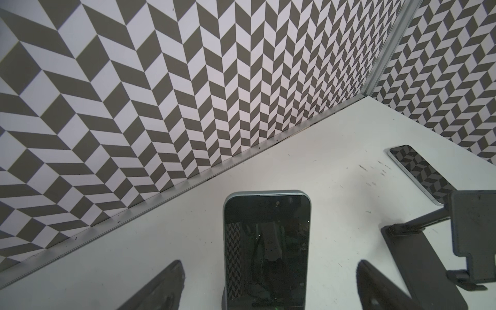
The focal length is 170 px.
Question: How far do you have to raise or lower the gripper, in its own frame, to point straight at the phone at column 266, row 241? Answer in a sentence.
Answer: The up/down move of the end effector in its own frame that lines it up with the phone at column 266, row 241 is 38 mm down.

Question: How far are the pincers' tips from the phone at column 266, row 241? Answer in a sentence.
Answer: Right now, the phone at column 266, row 241 is 60 mm from the gripper tips.

